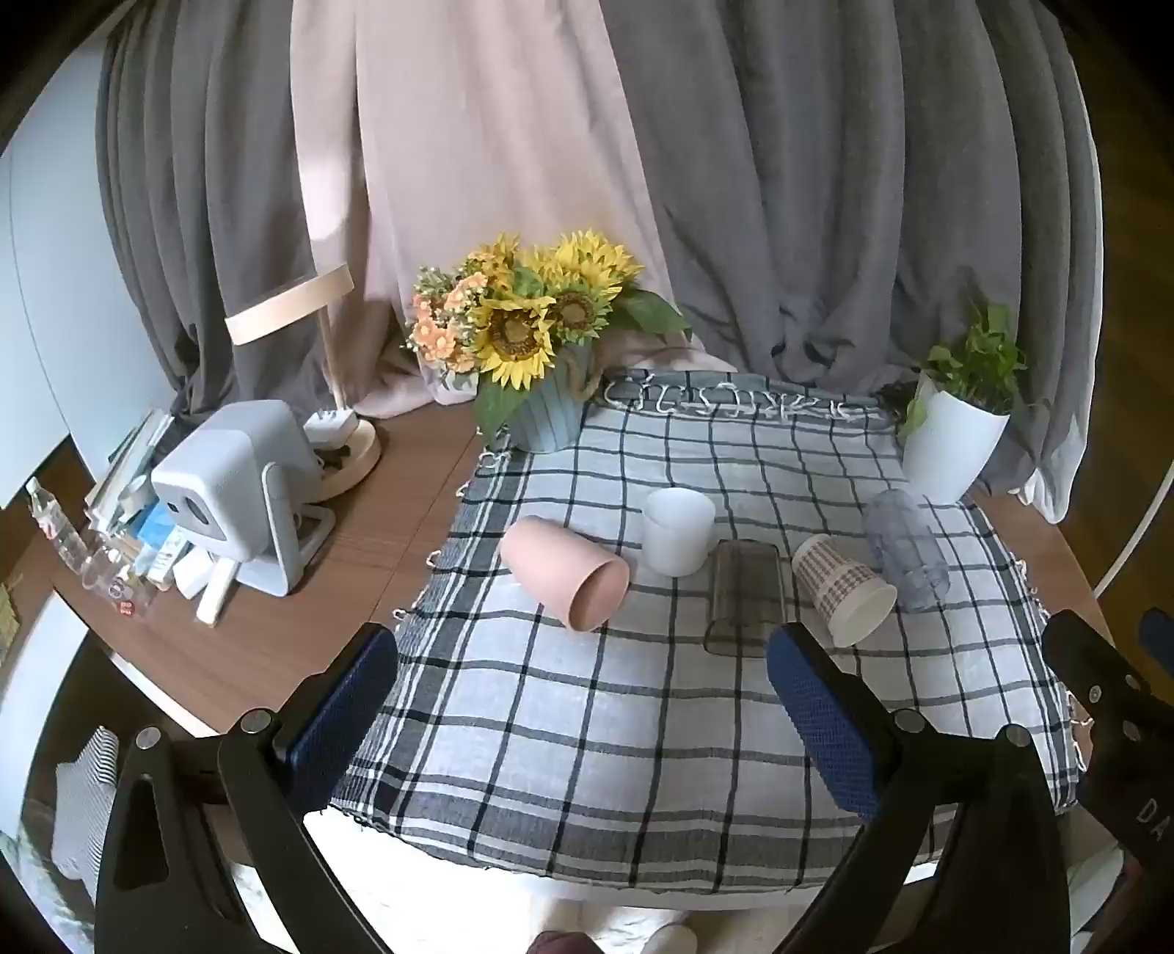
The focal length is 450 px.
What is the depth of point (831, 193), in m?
0.416
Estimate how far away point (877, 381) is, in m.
0.578
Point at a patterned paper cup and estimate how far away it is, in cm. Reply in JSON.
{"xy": [844, 589], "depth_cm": 32.4}
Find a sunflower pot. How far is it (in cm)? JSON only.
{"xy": [547, 418], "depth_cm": 54.8}
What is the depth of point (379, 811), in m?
0.257
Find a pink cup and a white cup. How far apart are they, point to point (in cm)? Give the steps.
Pink cup: pixel (566, 580), depth ≈ 35.0 cm
White cup: pixel (679, 530), depth ≈ 37.9 cm
Gap across the image ≈ 10.3 cm
Depth gap = 37.9 - 35.0 = 2.9 cm
Straight-line distance = sqrt(gap across the image^2 + depth gap^2) = sqrt(10.3^2 + 2.9^2) = 10.7 cm
